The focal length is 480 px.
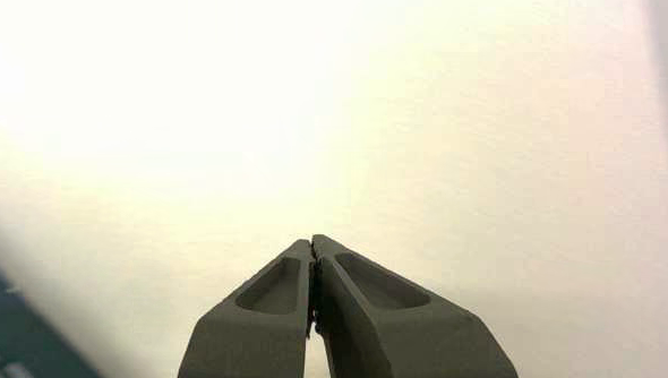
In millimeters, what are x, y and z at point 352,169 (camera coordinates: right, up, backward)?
(14, 16, -388)

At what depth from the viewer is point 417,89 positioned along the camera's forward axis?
416 mm

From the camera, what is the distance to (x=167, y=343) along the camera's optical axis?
0.338 m

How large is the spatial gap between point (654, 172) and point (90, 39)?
0.493 metres

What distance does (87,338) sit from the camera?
1.104 ft

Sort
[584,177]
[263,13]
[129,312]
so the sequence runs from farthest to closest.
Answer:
1. [263,13]
2. [584,177]
3. [129,312]

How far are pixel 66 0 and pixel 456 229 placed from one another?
0.424 meters

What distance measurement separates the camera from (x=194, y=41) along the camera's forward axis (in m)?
0.430

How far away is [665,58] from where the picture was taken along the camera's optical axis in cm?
43.0

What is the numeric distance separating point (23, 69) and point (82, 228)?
17.6cm

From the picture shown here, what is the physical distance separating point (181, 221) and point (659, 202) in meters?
0.361

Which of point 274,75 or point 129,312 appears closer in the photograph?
point 129,312

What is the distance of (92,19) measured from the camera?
0.436 metres

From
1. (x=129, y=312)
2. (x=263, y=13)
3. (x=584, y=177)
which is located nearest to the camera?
(x=129, y=312)

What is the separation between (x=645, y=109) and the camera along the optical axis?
0.413 metres

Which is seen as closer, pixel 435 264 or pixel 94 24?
pixel 435 264

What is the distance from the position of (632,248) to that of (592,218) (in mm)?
32

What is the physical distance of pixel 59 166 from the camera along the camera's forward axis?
383mm

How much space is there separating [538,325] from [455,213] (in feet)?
0.308

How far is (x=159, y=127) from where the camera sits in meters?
0.398

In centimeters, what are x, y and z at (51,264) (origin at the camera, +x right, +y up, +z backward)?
(-22.1, -5.9, -35.4)

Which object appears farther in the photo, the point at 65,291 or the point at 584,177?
the point at 584,177

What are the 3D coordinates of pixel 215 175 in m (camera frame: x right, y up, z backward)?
(-0.097, 0.011, -0.384)
